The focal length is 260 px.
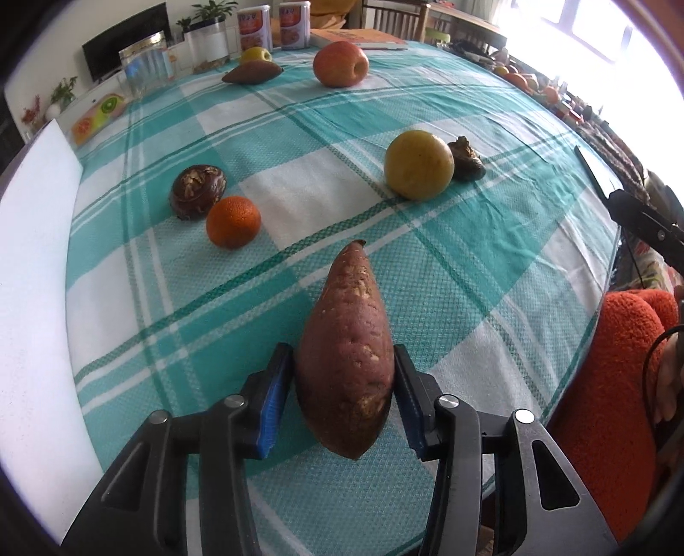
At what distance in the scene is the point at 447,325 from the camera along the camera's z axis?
13.2 cm

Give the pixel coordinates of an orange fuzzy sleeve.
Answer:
(620, 385)

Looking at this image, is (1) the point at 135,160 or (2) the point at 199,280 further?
(1) the point at 135,160

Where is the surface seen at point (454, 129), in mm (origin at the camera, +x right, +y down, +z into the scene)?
(128, -169, 234)

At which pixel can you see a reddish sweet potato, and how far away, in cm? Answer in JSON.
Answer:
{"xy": [346, 364], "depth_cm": 8.6}

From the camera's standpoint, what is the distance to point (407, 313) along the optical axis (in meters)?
0.135

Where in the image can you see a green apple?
(255, 55)

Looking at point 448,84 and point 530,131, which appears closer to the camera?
point 530,131

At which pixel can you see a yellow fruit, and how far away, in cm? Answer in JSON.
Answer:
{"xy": [418, 164], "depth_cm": 14.5}

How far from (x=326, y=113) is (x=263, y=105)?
0.255 ft

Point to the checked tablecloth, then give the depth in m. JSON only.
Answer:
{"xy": [449, 278], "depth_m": 0.145}

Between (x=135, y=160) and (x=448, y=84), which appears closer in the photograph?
(x=135, y=160)

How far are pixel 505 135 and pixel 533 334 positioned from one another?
0.876 ft

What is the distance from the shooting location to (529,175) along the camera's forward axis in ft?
0.690

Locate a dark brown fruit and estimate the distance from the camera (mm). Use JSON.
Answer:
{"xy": [198, 193], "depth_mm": 148}

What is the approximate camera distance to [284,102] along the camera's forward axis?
0.790ft

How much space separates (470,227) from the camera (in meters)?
0.165

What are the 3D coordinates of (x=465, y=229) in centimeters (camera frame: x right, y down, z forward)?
(8.8, -3.8, 16.4)

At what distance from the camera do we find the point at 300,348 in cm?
9.8

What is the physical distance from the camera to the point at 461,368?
12.2 cm

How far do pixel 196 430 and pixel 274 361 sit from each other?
4.0 cm

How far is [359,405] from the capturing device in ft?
0.268

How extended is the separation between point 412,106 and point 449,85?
6.26 inches
